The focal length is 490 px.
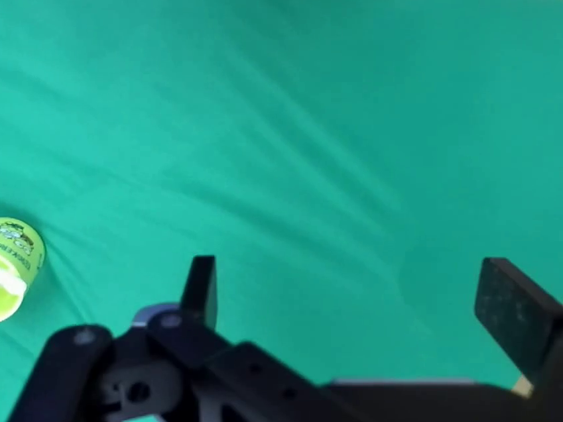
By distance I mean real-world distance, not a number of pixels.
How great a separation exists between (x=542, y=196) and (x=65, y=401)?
28.40 inches

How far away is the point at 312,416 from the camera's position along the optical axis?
77mm

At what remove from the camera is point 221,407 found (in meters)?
0.09

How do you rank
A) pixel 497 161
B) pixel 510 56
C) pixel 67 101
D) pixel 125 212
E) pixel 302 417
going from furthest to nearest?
pixel 497 161, pixel 510 56, pixel 125 212, pixel 67 101, pixel 302 417

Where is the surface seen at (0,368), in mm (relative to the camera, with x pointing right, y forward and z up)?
(-362, 610, -204)

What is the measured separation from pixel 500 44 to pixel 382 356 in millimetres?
450

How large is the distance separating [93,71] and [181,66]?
0.10m

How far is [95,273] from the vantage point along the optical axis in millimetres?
597

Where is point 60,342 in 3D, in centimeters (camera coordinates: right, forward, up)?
(-4.8, 10.2, -2.8)

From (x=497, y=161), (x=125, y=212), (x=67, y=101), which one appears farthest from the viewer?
(x=497, y=161)

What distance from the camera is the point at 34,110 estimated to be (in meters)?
0.53

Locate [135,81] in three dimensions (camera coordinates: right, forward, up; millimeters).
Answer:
(-163, 538, 145)

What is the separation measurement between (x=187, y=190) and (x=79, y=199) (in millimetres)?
127

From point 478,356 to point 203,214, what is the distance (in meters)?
0.48

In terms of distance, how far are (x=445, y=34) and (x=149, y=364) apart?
58.7cm

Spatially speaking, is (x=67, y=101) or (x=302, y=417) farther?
(x=67, y=101)

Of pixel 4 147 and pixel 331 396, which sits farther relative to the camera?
pixel 4 147

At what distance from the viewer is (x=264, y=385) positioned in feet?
0.28

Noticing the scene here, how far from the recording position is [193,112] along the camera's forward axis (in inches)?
22.07

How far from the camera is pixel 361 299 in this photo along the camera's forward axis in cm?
68.4

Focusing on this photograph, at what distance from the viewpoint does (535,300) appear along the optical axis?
5.15 inches

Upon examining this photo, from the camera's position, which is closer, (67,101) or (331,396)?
(331,396)

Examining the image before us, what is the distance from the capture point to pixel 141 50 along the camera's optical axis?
52.9 centimetres
